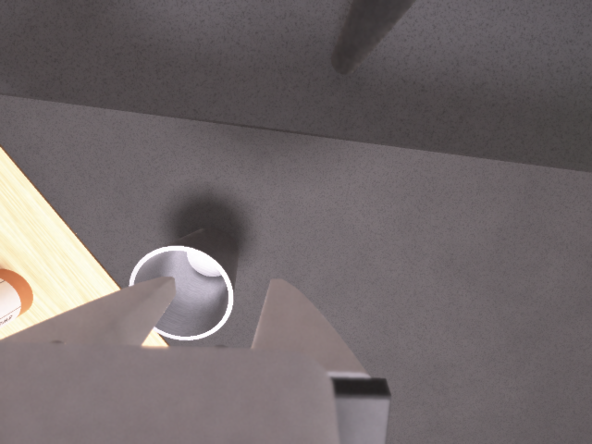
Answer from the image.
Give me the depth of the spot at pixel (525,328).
0.326m
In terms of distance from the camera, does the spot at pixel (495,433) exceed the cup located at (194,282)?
yes
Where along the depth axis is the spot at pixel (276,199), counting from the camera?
0.293m
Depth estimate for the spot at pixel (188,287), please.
0.286m
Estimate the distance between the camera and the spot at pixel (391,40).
0.961m
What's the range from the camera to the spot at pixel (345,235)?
0.302m
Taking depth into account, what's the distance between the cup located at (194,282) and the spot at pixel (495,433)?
0.374m
